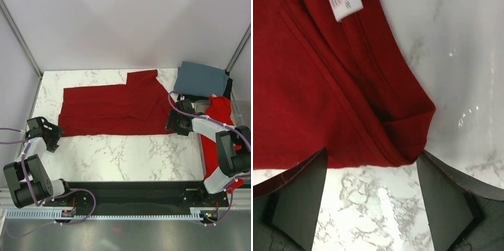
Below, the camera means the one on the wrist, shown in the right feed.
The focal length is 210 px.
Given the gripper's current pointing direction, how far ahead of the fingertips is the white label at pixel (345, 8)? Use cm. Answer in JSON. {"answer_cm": 4.0}
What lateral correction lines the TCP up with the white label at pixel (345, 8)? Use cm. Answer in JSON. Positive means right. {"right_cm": -1.4}
